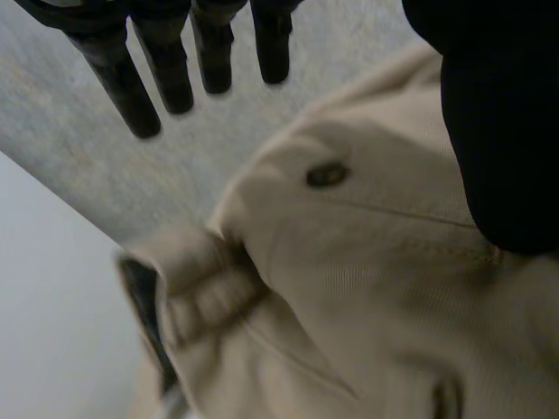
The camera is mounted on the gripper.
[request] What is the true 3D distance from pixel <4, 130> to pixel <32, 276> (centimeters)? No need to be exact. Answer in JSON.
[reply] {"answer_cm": 18}
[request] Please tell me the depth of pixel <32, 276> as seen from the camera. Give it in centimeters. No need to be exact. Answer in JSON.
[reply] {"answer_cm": 38}
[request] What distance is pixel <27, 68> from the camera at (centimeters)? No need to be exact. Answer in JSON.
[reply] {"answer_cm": 41}
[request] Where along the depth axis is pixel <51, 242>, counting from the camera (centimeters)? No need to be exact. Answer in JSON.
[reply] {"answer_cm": 39}
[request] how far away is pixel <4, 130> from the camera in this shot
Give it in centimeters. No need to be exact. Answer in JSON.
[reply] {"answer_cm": 42}
